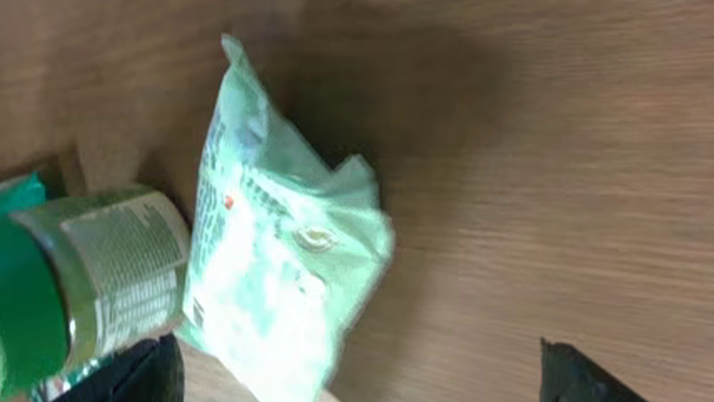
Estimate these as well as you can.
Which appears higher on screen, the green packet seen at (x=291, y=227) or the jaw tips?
the green packet seen at (x=291, y=227)
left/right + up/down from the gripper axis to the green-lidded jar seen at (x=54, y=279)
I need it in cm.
left by 10.3; down by 4.1
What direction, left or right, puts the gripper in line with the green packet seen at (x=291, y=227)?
left
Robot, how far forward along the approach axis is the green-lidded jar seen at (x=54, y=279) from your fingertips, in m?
0.084
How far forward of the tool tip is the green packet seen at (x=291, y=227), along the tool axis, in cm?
5.9
